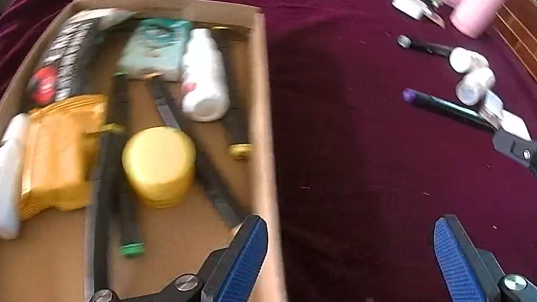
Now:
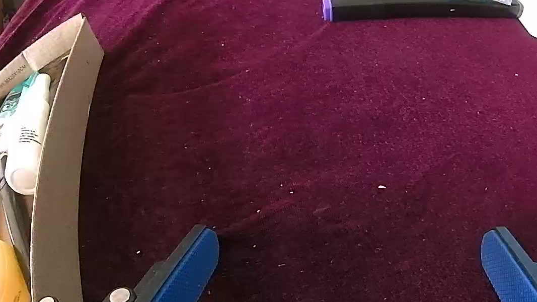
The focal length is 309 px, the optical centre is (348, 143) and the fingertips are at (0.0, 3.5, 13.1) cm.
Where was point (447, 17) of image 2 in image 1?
[462, 123]
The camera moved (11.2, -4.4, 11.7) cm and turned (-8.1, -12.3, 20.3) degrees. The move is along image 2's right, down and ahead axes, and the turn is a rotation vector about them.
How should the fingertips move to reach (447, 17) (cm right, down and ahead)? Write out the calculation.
Match in image 1: (462, 123)
Lens distortion: large, but it has little effect on this depth
Without the rotation = (462, 123) rotated by (8.1, 12.3, -20.3) degrees = (524, 17)
Disparity in x = 524 - 447 = 77 px
Pixels from centre = 524 - 348 = 176 px
Depth = (focal length * move right - pixels from centre * move ahead) / disparity = (309 * 11.2 - 176 * 11.7) / 77 = (3460.8 - 2059.2) / 77 = 1401.6 / 77 = 18.2 cm
Right of the camera ~ 6.4 cm
Down from the camera ~ -8.1 cm
Offset = (right, down, depth) - fingertips = (6.4, -8.1, 18.2) - (0.0, 3.5, 13.1) = (6.4, -11.6, 5.1) cm
If I closed now, would that point be between the fingertips? no
